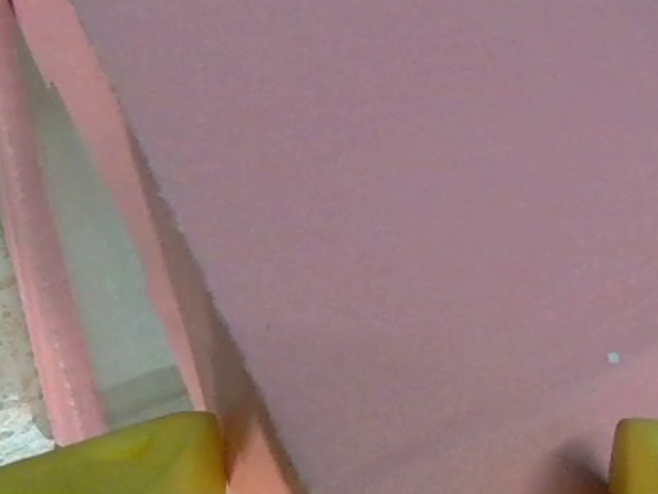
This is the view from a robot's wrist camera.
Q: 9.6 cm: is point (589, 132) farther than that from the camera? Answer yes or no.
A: Yes
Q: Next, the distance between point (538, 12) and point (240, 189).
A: 8.2 cm
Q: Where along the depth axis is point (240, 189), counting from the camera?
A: 9.7 cm
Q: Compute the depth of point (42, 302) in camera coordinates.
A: 16.4 cm
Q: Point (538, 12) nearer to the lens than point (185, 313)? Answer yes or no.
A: No
